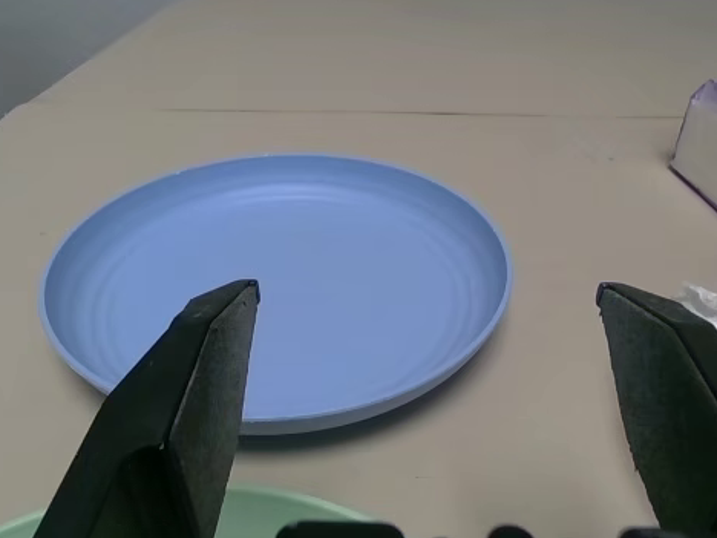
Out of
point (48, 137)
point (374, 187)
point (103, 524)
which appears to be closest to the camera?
point (103, 524)

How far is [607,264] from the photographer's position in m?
0.29

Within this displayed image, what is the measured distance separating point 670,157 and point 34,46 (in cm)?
145.1

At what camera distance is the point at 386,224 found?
1.000 ft

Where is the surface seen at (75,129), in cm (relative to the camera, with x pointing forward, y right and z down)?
(43.4, -20.6, -10.2)

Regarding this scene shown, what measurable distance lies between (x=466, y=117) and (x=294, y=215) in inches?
8.17

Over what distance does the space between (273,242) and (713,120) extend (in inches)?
10.55

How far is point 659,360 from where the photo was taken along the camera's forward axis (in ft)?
0.31

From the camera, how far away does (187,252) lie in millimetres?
284

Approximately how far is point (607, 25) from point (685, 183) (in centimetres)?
45.9

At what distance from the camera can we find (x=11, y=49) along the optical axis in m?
1.39

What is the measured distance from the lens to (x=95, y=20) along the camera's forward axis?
4.378 ft

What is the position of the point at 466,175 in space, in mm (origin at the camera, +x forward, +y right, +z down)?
(373, 68, -59)

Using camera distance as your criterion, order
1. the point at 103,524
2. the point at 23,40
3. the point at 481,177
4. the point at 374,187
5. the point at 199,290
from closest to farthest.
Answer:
1. the point at 103,524
2. the point at 199,290
3. the point at 374,187
4. the point at 481,177
5. the point at 23,40

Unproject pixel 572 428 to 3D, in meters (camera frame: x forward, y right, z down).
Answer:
(0.208, 0.074, 0.055)

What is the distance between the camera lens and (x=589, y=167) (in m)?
0.39

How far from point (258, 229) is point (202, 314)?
204 millimetres

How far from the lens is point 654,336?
9.6cm

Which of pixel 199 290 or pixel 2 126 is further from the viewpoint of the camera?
pixel 2 126

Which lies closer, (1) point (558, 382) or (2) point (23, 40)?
(1) point (558, 382)

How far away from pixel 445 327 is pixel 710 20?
0.77 m

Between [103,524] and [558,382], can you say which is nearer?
[103,524]

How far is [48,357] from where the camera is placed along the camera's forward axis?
233 mm
